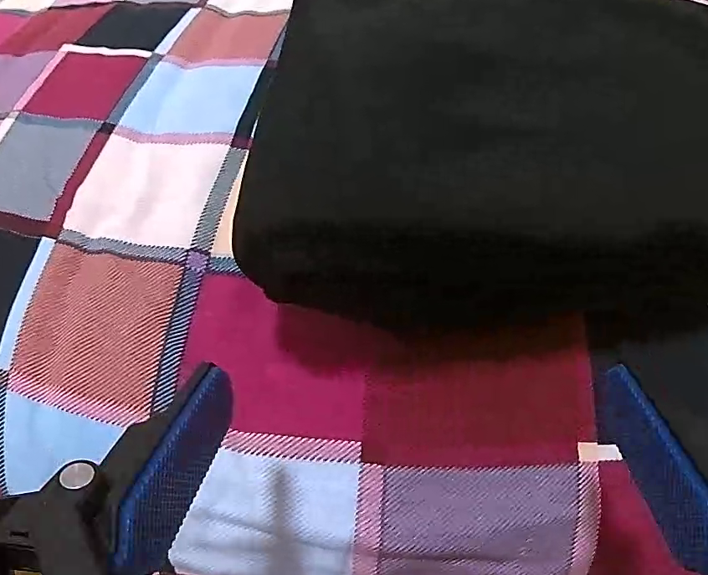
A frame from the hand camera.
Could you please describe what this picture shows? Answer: A black, soft-looking item lies on a multicoloured checked cloth, with the two blue-padded fingers of a gripper visible at the lower edges.
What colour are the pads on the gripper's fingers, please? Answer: The pads are blue.
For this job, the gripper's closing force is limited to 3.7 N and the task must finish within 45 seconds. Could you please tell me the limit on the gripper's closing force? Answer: The closing force is limited to 3.7 N.
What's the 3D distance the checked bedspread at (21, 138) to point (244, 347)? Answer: around 0.166 m
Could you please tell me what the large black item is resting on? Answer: It is resting on a multicoloured checked cloth.
